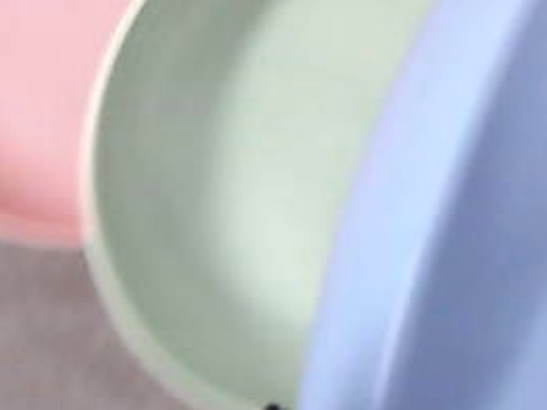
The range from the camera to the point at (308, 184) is 32.3 centimeters.
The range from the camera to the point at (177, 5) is 27.8 centimeters.
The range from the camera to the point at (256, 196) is 32.0 centimeters.
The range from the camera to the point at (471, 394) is 15.5 centimeters.
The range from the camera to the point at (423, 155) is 9.5 centimeters.
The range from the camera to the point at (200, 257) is 31.7 centimeters.
